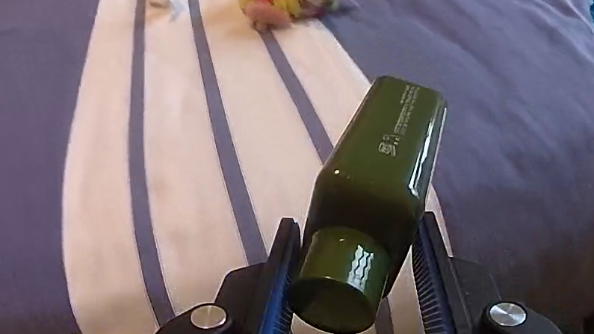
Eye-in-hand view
From where the picture was taken, the green bottle at (372, 187) is about 10 cm away.
